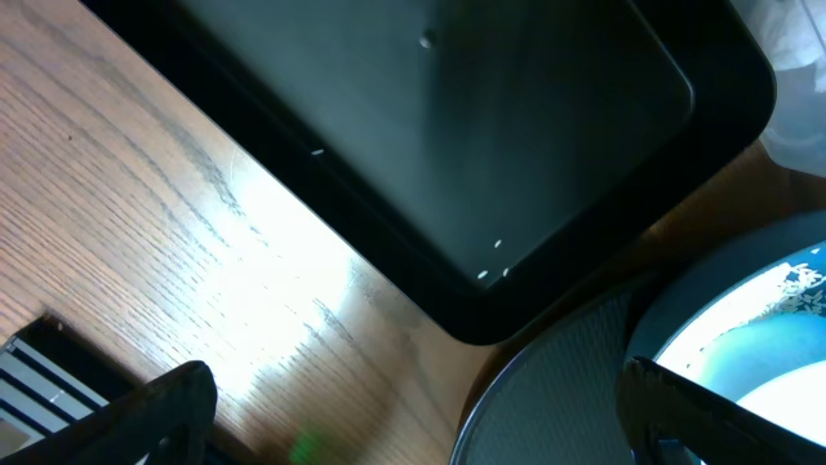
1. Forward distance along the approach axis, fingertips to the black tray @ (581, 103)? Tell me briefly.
Looks like 160 millimeters.
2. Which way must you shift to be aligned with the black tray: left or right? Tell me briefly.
Confirmed: right.
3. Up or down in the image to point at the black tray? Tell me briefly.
Should be up.
